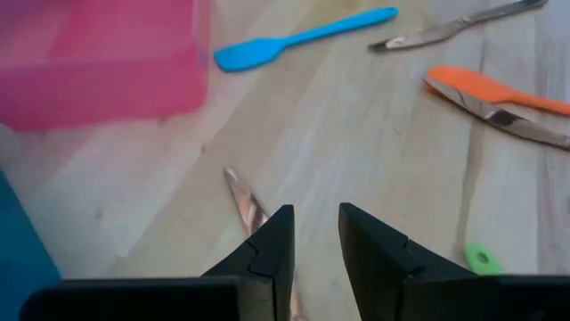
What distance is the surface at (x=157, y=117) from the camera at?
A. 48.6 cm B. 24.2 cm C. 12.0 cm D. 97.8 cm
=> B
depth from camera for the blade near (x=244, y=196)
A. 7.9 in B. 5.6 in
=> A
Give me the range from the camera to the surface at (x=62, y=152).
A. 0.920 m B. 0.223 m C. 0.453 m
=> B
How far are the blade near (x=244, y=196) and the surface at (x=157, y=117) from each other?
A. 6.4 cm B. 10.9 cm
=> B
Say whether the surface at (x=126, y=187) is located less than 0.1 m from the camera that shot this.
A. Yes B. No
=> B
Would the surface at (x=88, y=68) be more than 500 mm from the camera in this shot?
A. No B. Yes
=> A
